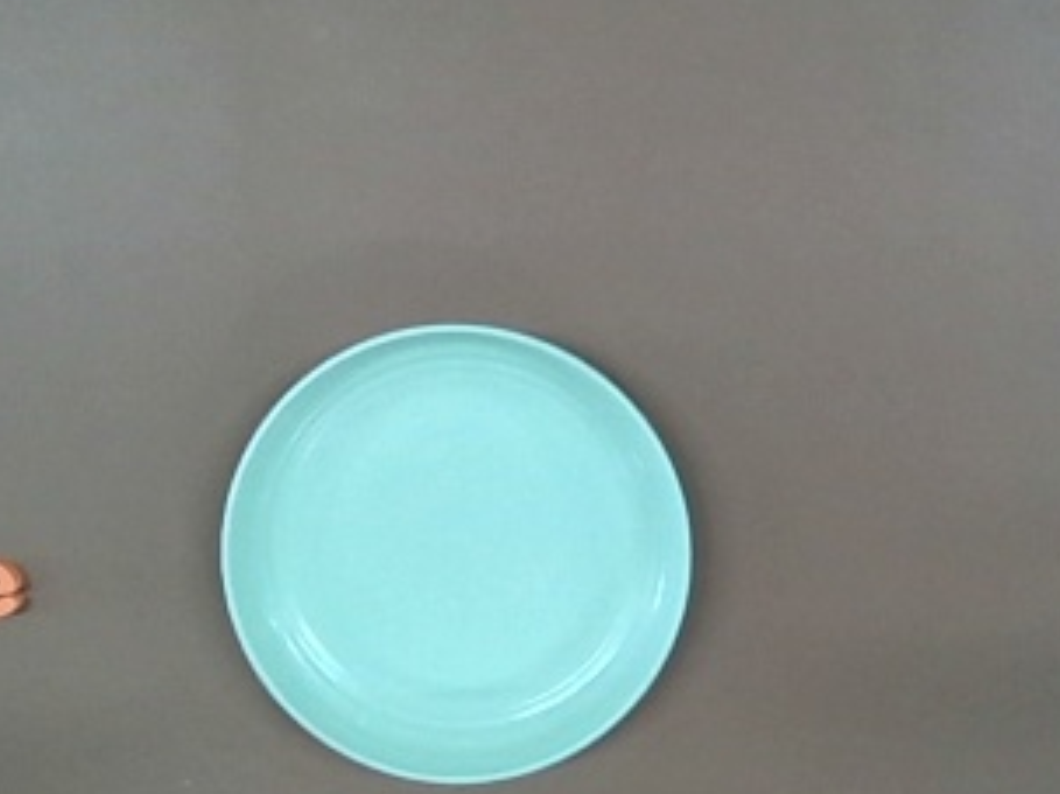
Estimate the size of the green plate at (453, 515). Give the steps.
Actual size ≈ 19.7 cm
Edge pixels: (225, 554), (690, 554)
Apparent size = 690 - 225 = 465 px
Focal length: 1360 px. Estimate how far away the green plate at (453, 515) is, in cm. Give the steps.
Distance = focal length * actual size / apparent size = 1360 * 19.7 / 465 = 57.6 cm
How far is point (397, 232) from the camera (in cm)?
58.4
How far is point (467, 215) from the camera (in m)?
0.583
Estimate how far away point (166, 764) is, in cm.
60.4
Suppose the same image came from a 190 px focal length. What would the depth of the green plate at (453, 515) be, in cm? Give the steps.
Distance = focal length * actual size / apparent size = 190 * 19.7 / 465 = 8.0 cm
